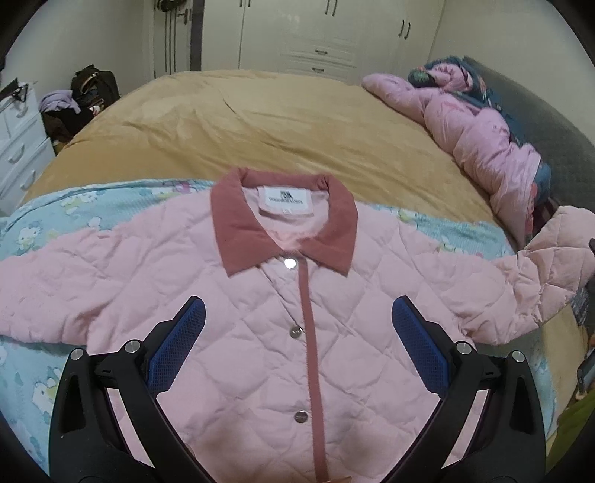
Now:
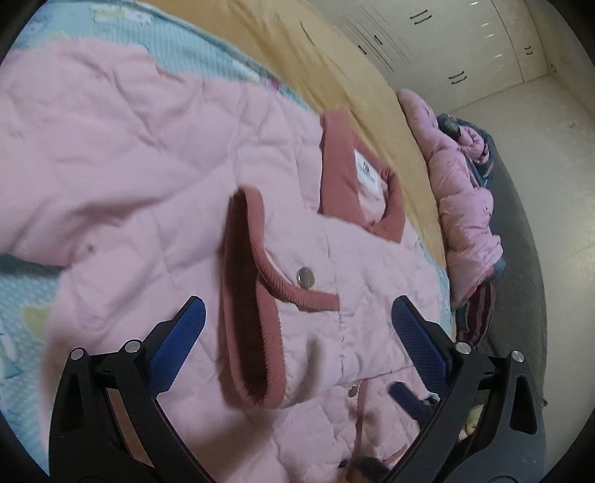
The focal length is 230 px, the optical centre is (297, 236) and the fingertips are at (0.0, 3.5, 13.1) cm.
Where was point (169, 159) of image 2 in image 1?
[112, 281]
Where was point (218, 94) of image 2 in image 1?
[132, 229]
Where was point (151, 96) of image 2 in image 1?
[96, 254]
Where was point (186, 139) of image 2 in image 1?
[116, 267]
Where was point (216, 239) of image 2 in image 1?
[142, 312]
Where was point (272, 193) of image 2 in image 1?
[172, 273]
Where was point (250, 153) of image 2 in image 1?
[153, 255]
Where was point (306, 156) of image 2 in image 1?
[196, 231]
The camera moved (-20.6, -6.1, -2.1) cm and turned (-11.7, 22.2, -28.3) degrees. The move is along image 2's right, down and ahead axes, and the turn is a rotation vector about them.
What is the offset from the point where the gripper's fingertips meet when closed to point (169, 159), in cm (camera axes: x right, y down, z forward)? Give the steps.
Match in image 1: (112, 281)
Lens distortion: too large to triangulate
Estimated depth ≈ 12.7 cm
Right of the camera ≈ -8.3 cm
Down from the camera ≈ -5.1 cm
From the fingertips = (right, down, depth) - fingertips = (-8.3, -5.1, 12.7) - (0.0, 3.5, 13.1) = (-8.3, -8.6, -0.4) cm
Between the fingers? no
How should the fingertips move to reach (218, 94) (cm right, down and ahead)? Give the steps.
Match in image 1: (132, 229)
Lens distortion: too large to triangulate
Estimated depth ≈ 16.7 cm
Right of the camera ≈ -7.0 cm
Down from the camera ≈ -12.7 cm
From the fingertips = (right, down, depth) - fingertips = (-7.0, -12.7, 16.7) - (0.0, 3.5, 13.1) = (-7.0, -16.2, 3.6) cm
Between the fingers? no
